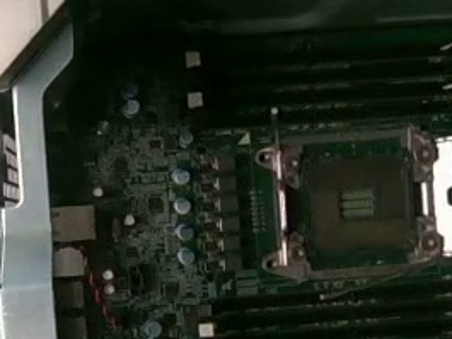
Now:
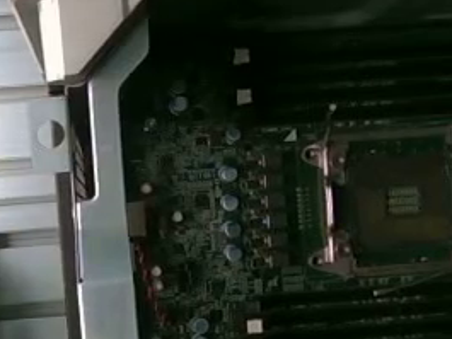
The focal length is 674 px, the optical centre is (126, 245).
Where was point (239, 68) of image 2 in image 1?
[191, 72]
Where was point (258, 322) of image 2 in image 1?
[210, 326]
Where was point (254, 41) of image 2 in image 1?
[206, 44]
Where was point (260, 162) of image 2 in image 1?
[213, 165]
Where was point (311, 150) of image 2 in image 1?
[265, 153]
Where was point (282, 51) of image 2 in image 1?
[235, 54]
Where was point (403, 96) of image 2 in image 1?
[357, 99]
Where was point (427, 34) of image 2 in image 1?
[381, 37]
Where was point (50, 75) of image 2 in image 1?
out of view
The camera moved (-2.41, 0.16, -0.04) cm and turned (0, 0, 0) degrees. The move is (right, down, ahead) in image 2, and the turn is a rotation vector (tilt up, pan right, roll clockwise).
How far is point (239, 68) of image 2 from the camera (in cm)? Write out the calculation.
Match in image 1: (191, 72)
Lens distortion: small
With the camera's turn undone = (191, 72) rotated by (0, 0, 0) degrees = (191, 72)
Shift in x = 191 − 239 = -48 px
Pixels from centre = 191 − 126 = 65 px
Depth = (focal length × move right − pixels from centre × move ahead) ÷ shift = (674 × (-2.41) − 65 × (-0.04)) ÷ (-48) = (-1624.34 − (-2.6)) ÷ (-48) = -1621.74 ÷ (-48) = 33.8 cm
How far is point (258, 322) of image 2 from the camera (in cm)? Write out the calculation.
Match in image 1: (210, 326)
Lens distortion: small
With the camera's turn undone = (210, 326) rotated by (0, 0, 0) degrees = (210, 326)
Shift in x = 210 − 258 = -48 px
Pixels from centre = 210 − 126 = 84 px
Depth = (focal length × move right − pixels from centre × move ahead) ÷ shift = (674 × (-2.41) − 84 × (-0.04)) ÷ (-48) = (-1624.34 − (-3.36)) ÷ (-48) = -1620.98 ÷ (-48) = 33.8 cm
